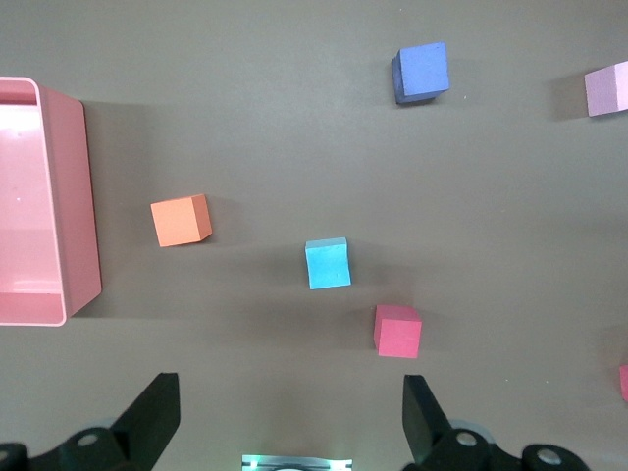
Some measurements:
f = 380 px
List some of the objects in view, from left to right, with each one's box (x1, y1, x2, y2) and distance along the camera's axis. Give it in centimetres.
- pink plastic bin: [0, 78, 101, 326], 60.5 cm
- orange cube: [151, 194, 212, 247], 52.7 cm
- blue cube: [305, 237, 351, 289], 53.3 cm
- pink cube: [374, 305, 422, 358], 55.6 cm
- blue cube: [392, 42, 449, 104], 48.7 cm
- pink cube: [585, 62, 628, 117], 51.5 cm

